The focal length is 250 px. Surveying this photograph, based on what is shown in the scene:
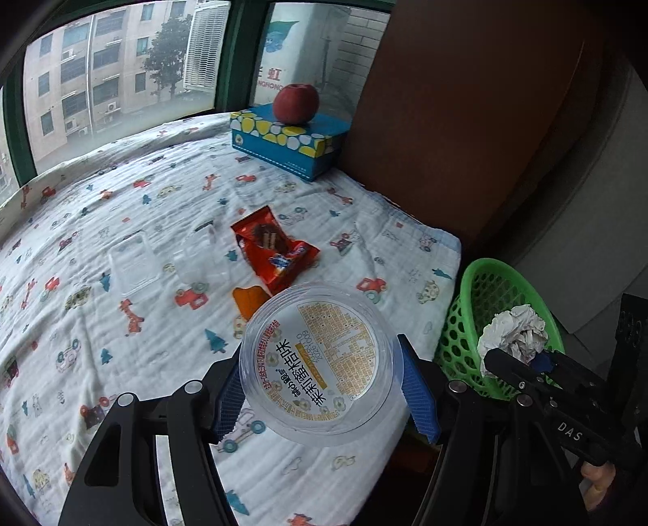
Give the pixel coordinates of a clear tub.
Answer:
[318, 364]

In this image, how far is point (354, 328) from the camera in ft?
0.359

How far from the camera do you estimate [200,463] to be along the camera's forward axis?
41 millimetres

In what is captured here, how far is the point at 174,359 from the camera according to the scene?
0.668ft

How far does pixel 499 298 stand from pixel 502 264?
0.075 metres

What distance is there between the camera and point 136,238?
0.907 feet

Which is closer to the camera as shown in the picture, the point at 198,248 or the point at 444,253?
the point at 198,248

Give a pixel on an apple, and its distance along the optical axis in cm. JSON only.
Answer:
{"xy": [296, 103], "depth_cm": 36.3}

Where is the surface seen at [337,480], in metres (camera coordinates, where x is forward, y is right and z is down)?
(0.161, 0.012, 0.177)

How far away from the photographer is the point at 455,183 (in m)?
0.357

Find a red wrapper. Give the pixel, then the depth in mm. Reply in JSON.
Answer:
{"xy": [276, 251], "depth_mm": 295}

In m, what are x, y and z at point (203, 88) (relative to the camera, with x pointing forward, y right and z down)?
(0.509, -0.351, -0.546)

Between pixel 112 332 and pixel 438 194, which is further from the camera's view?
pixel 438 194

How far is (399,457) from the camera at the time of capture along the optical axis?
41.1 centimetres

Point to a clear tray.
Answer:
(132, 263)

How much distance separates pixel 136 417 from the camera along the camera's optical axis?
0.052 metres

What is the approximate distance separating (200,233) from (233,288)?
103 millimetres

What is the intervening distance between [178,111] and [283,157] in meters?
0.420

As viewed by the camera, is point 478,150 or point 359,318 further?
point 478,150

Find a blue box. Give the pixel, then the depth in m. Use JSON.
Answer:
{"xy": [284, 142], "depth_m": 0.398}

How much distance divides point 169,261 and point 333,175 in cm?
33.4

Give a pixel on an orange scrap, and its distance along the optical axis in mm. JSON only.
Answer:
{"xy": [249, 297], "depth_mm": 248}

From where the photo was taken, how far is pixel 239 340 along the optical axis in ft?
0.776
